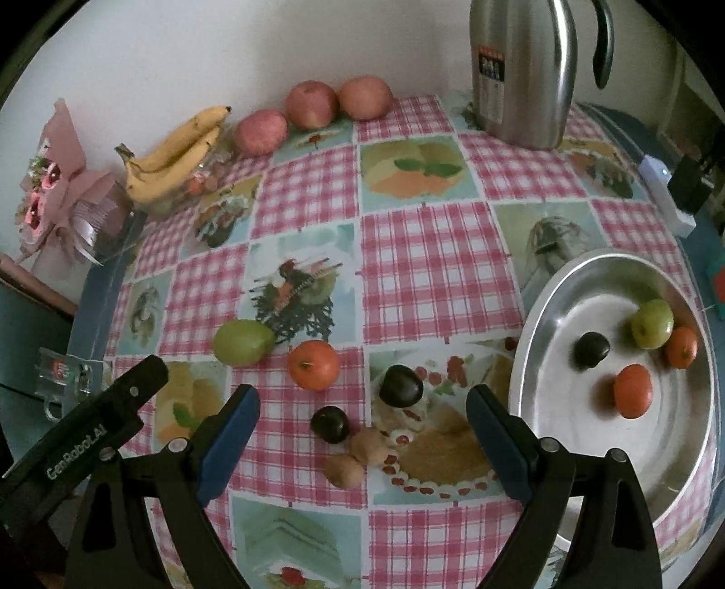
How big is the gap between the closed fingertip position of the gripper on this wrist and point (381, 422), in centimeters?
7.5

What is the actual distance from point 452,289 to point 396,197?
0.11 meters

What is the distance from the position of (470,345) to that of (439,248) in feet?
0.28

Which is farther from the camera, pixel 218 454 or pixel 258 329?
pixel 258 329

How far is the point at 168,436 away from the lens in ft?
0.73

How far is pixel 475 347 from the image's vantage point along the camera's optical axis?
191mm

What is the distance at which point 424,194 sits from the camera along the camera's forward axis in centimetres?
25.1

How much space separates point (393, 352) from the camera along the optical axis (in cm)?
20.5

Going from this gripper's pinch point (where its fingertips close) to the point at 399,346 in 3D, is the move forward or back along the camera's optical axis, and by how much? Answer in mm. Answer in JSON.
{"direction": "forward", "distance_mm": 77}

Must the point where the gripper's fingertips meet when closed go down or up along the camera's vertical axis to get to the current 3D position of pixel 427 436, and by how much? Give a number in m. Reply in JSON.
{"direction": "down", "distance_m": 0.051}

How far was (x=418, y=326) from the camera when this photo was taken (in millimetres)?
207

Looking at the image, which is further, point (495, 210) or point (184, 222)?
point (184, 222)

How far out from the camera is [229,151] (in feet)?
1.15

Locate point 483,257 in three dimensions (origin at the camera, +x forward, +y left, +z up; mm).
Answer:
(214, -102, 45)

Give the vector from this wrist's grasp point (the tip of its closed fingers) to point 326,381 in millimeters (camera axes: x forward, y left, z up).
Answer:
(60, 25, -13)

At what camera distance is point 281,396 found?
0.21m

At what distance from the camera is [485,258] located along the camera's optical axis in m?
0.21

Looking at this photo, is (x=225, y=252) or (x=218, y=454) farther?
(x=225, y=252)

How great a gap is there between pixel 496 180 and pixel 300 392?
27.5 centimetres

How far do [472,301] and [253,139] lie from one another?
0.35 metres

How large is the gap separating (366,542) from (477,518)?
0.08 m

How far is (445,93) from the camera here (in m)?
0.33

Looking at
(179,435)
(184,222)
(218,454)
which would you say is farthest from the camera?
(184,222)

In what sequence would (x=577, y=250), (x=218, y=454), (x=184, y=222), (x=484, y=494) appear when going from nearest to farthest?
1. (x=218, y=454)
2. (x=484, y=494)
3. (x=577, y=250)
4. (x=184, y=222)

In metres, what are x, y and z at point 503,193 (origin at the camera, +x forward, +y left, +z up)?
(0.231, -0.141, 0.117)

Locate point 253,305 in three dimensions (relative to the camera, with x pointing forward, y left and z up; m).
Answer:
(0.254, 0.104, 0.005)

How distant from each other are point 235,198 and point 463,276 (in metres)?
0.30
